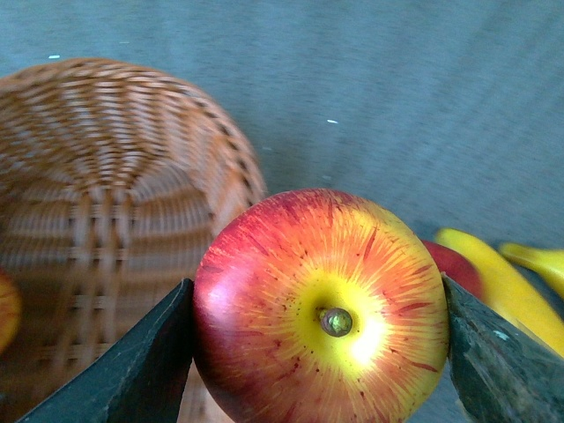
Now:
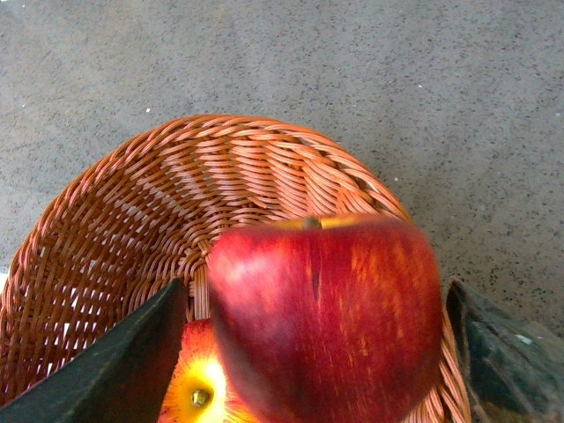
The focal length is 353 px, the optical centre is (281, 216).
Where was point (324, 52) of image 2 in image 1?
[228, 40]
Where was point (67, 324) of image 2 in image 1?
out of view
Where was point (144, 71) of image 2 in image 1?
[55, 21]
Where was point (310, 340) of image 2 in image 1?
moved
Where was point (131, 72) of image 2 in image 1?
[41, 18]
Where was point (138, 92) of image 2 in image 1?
[46, 38]
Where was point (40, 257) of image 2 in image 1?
out of view
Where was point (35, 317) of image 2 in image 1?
out of view
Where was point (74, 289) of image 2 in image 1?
out of view
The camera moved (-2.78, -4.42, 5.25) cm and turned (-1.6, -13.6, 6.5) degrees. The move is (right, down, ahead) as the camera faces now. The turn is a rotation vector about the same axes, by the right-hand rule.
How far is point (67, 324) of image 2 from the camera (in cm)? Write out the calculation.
In image 1: out of view, so can't triangulate
Depth by eye: about 21.4 cm
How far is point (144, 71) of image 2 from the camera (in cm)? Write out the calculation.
In image 1: (55, 21)
Lens distortion: small
Corrected for the turn = (55, 21) rotated by (1.6, 13.6, -6.5) degrees = (139, 51)
Parallax in y = 51 - 71 = -20 px
Pixels from centre = 51 - 216 = -165 px
Depth = (focal length * move down - pixels from centre * move ahead) / parallax = (353 * (-4.42) - (-165) * 5.25) / (-20) = (-1560.26 - (-866.25)) / (-20) = -694.01 / (-20) = 34.7 cm
